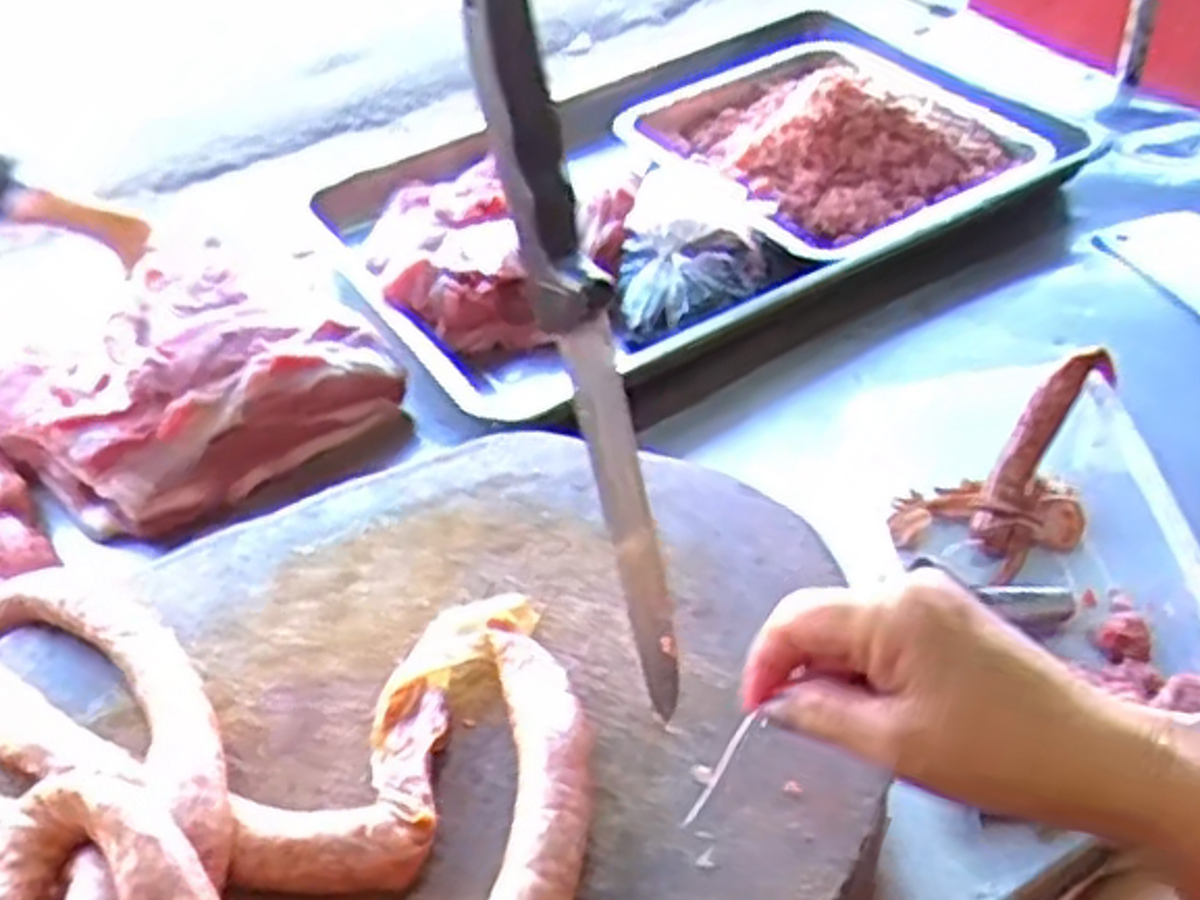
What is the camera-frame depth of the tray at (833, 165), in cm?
103.2
